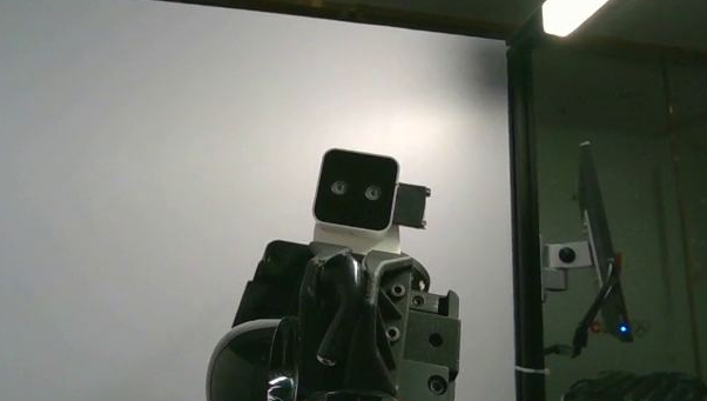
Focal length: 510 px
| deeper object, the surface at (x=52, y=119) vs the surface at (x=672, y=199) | The surface at (x=672, y=199) |
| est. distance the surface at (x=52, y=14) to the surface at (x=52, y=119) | 0.16 metres |
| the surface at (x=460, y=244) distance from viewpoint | 0.75 metres |
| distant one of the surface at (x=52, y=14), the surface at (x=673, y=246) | The surface at (x=673, y=246) |
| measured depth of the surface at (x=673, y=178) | 2.83 metres |
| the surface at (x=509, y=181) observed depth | 0.78 metres |
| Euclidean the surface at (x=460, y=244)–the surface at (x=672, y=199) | 2.59 metres |
